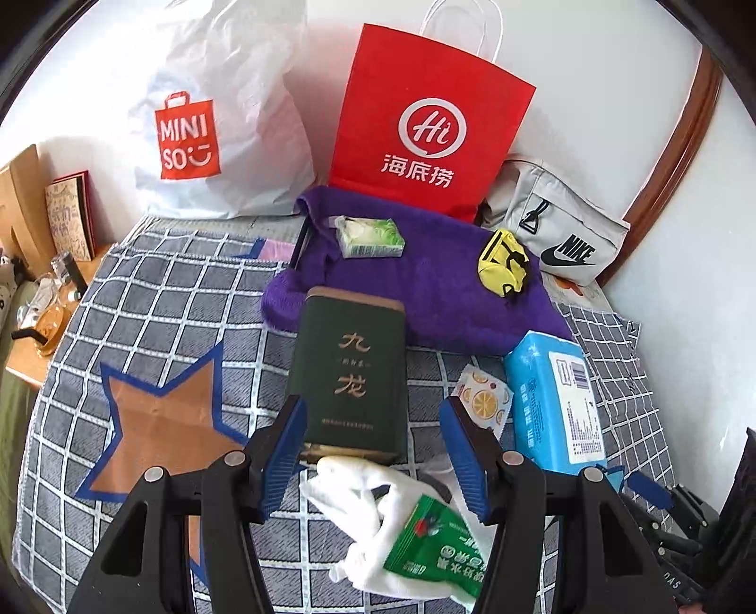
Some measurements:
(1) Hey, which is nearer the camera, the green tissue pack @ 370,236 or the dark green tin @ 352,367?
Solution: Looks like the dark green tin.
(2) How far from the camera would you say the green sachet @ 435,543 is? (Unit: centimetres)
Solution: It's about 14.4 centimetres away.
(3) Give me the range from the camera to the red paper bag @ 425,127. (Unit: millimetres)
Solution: About 292 millimetres.
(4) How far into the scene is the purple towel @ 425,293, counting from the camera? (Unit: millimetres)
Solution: Its depth is about 330 millimetres.
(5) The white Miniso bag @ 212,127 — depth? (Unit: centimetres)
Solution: About 20.0 centimetres.
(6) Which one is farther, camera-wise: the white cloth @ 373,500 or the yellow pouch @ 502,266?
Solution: The yellow pouch is farther.
